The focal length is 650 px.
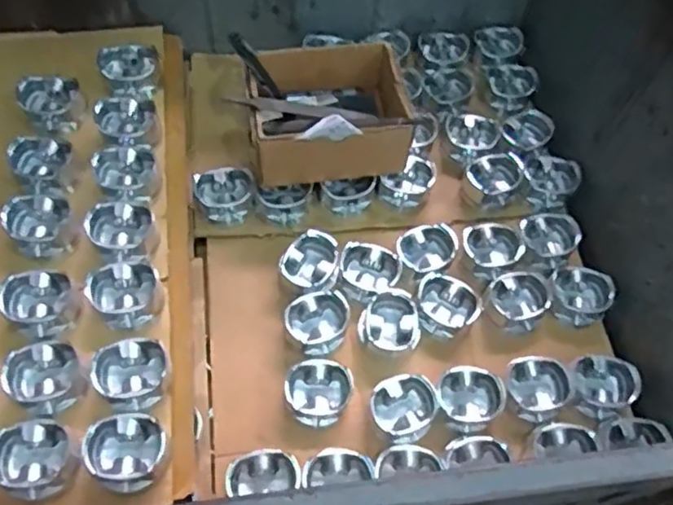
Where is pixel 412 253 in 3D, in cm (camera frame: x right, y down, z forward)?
(10.0, 0.2, 84.5)

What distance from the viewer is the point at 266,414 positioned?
29.39 inches

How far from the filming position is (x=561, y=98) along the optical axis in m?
0.949

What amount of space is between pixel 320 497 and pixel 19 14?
83.9 centimetres

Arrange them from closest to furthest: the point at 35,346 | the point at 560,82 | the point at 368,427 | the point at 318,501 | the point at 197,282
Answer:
the point at 318,501
the point at 35,346
the point at 368,427
the point at 197,282
the point at 560,82

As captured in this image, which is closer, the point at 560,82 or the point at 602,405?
the point at 602,405

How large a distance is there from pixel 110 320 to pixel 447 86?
58.3 centimetres

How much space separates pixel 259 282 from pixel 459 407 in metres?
0.292

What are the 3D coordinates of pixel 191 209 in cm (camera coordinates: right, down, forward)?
(-19.2, -5.7, 85.7)

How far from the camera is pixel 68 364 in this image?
0.689 m

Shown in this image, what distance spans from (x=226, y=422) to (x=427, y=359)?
0.253 metres

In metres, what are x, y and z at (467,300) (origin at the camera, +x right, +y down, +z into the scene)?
(0.163, 0.059, 0.807)

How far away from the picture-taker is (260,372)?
0.778 m

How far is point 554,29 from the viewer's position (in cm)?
93.9

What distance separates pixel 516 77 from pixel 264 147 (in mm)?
415

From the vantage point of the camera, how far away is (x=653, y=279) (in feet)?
2.435

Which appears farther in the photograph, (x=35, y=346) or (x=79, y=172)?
(x=79, y=172)

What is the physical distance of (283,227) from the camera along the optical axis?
86.9 centimetres

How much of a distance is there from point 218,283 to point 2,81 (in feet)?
1.358

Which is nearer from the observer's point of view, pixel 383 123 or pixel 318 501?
pixel 318 501

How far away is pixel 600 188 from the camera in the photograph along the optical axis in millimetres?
852

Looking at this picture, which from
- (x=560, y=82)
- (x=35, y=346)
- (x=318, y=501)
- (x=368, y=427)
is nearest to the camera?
(x=318, y=501)

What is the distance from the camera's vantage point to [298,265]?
2.662ft
